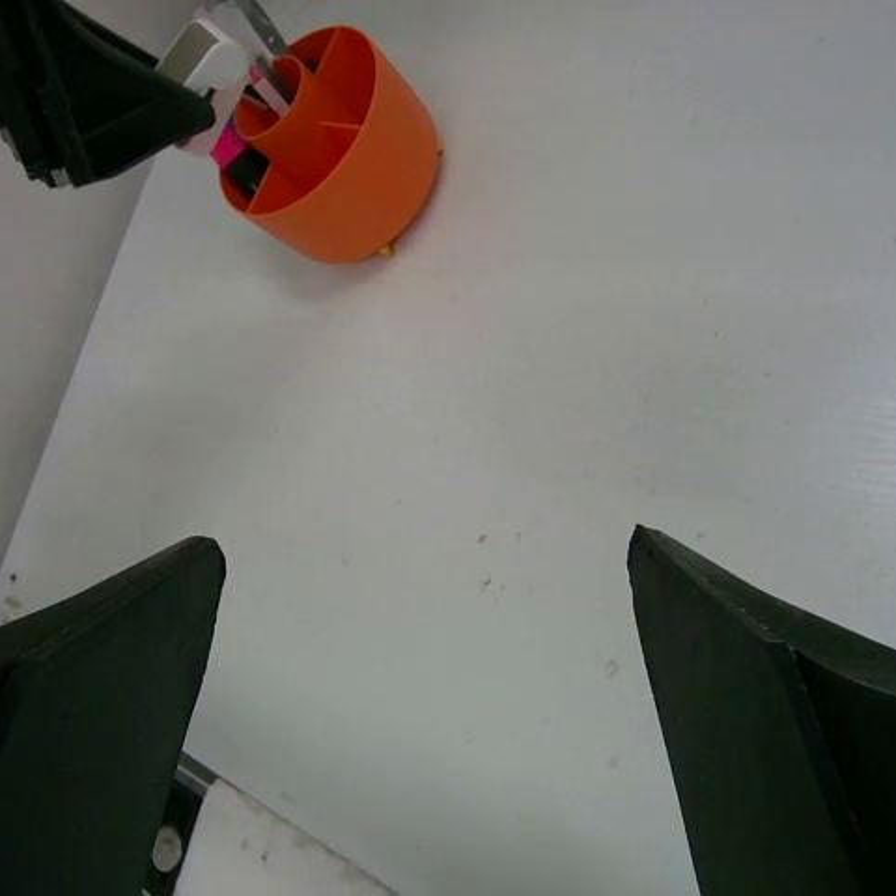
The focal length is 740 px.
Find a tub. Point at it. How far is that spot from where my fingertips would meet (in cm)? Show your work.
Where the fingertips would meet: at (423, 548), depth ≈ 14.9 cm
Tub: at (353, 168), depth ≈ 47.1 cm
Ahead = object depth - fingertip depth = 47.1 - 14.9 = 32.2 cm
Right of the fingertips ≈ -5.6 cm
Down from the fingertips ≈ -20.1 cm
Total distance = √(ahead² + right² + down²) = √(32.2² + (-5.6)² + (-20.1)²) = 38.4 cm
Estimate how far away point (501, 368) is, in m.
0.47
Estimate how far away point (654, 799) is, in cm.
35.9
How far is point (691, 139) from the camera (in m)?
0.45
